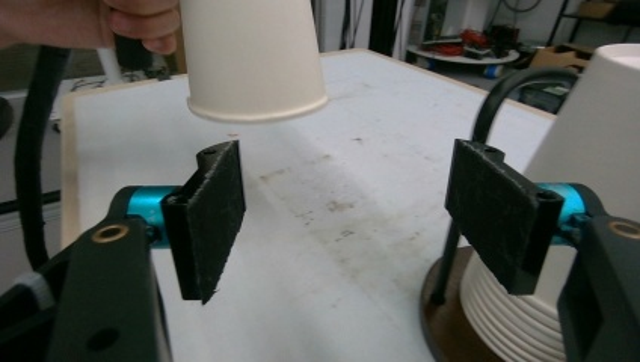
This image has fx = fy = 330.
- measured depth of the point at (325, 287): 7.8 inches
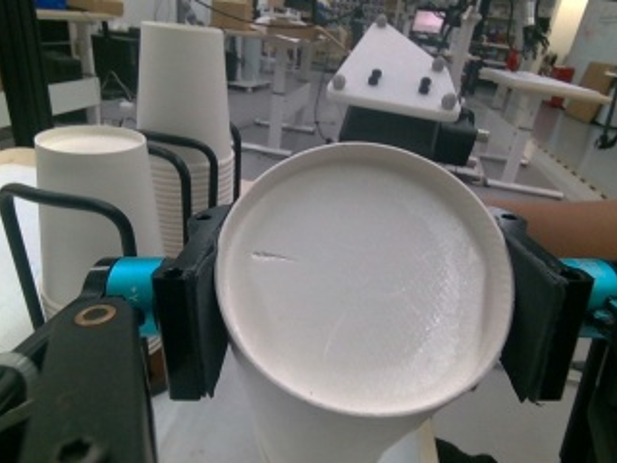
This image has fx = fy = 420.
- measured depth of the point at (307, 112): 141.9 inches
